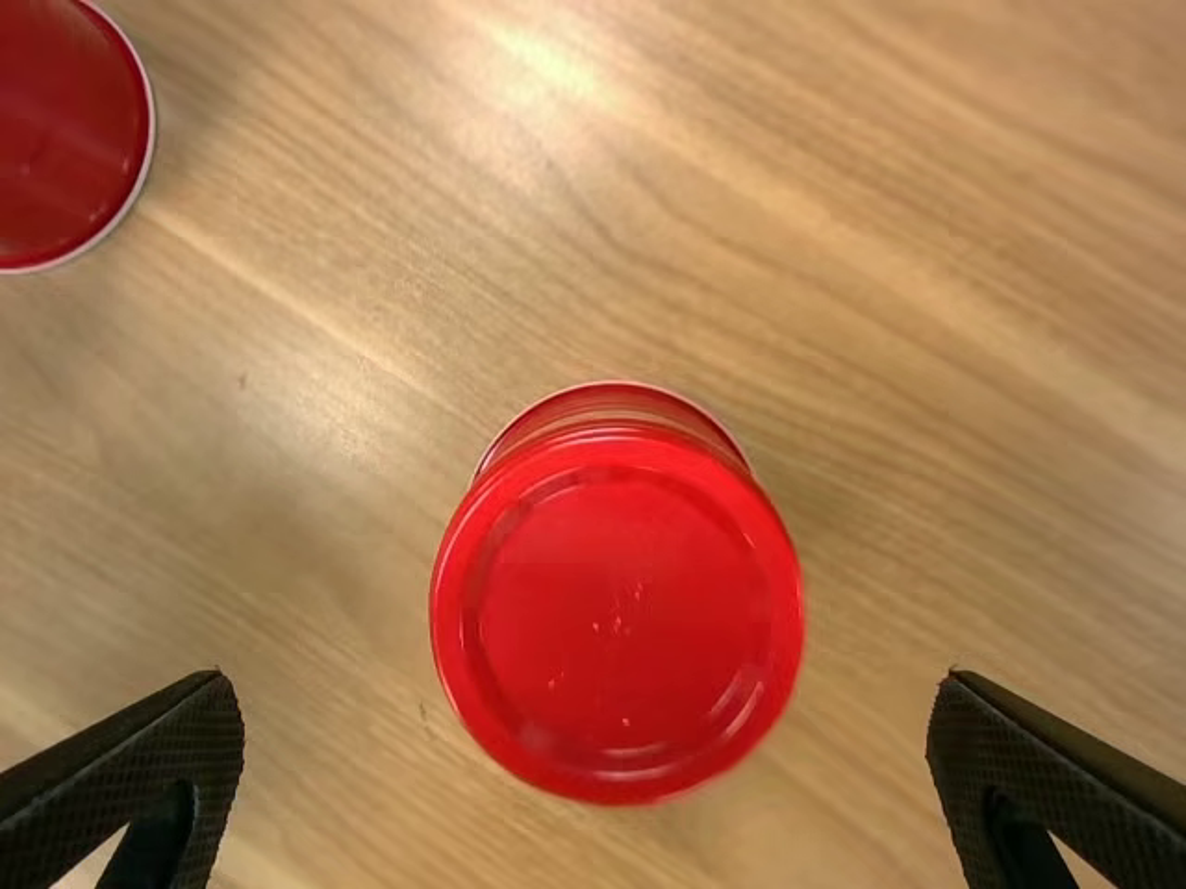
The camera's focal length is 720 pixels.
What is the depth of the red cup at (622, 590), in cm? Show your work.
Real span ~ 6.0 cm
Edge pixels: (444, 680), (775, 515)
Span in the image = sqrt((775 - 444)**2 + (680 - 515)**2) = 370 px
Distance from the camera = focal length * real span / span in the image = 720 * 6.0 / 370 = 11.7 cm
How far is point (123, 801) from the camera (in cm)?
7.2
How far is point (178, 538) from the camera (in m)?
0.23
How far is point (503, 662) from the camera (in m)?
0.12
